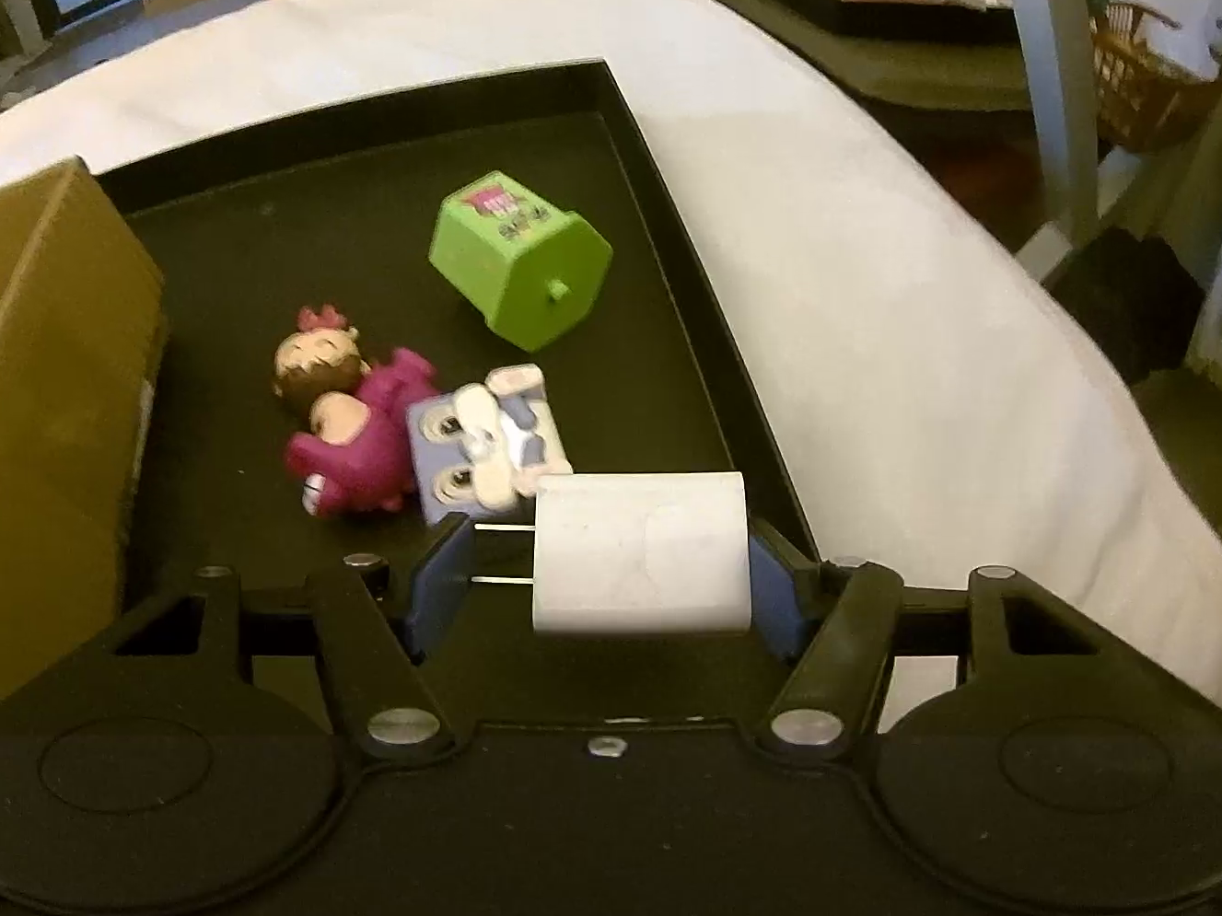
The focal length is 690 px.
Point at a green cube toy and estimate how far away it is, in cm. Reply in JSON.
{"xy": [523, 260], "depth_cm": 22.5}
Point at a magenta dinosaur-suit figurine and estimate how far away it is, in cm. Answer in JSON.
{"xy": [354, 464], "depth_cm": 19.5}
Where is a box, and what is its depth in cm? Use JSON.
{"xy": [73, 315], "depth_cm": 17.3}
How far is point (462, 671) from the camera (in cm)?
18.1
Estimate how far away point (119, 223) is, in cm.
20.7
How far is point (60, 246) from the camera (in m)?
0.170
